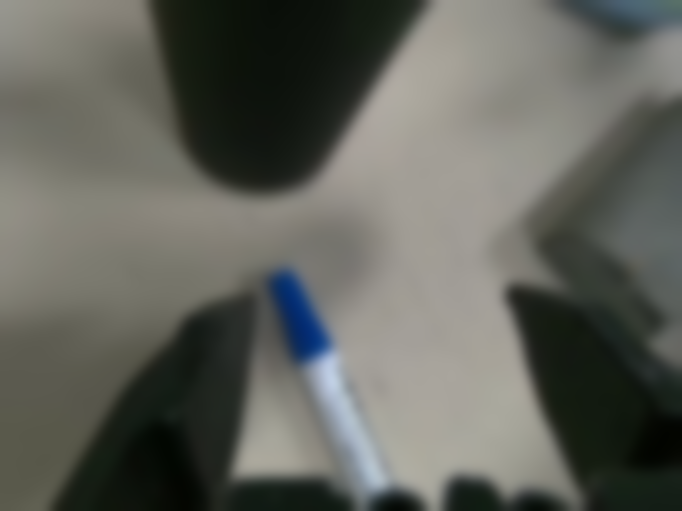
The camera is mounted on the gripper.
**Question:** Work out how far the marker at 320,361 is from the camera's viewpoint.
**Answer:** 139 mm

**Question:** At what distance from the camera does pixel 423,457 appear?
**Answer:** 149 mm

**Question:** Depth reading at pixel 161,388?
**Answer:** 63 mm

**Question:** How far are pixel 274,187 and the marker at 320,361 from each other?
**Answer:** 68 mm

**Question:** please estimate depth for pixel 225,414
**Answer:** 76 mm

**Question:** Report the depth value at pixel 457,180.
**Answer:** 192 mm

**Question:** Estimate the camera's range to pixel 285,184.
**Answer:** 163 mm

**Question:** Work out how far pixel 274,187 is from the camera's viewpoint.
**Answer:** 162 mm

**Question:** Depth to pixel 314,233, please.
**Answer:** 165 mm

